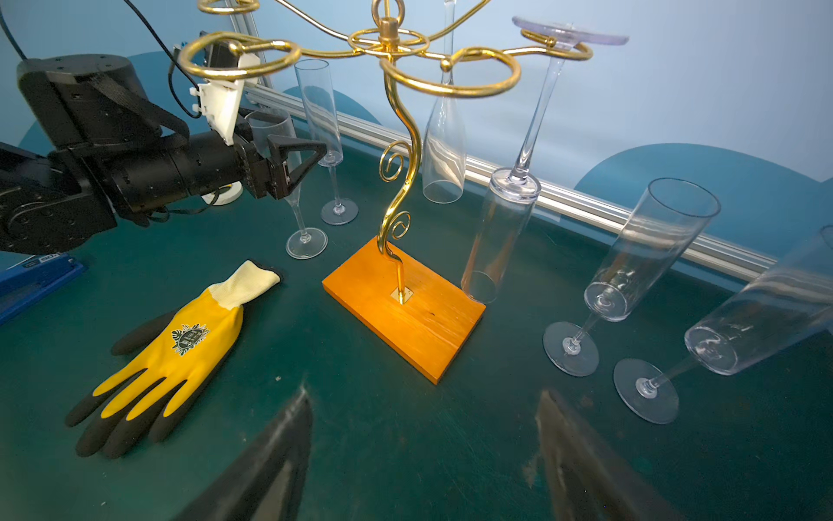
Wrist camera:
From this vantage point, how far off is the yellow glove at (172,370)?
=> 0.344 metres.
From this vantage point, how far off is the stem at (522,165)?
=> 0.250 metres.
Is the yellow glove at (172,370) positioned to the left or right of the gripper in this frame?
=> Left.
the move, not forward, that aims the claw at the stem at (522,165)?
=> Right 0.087 metres, up 0.032 metres.
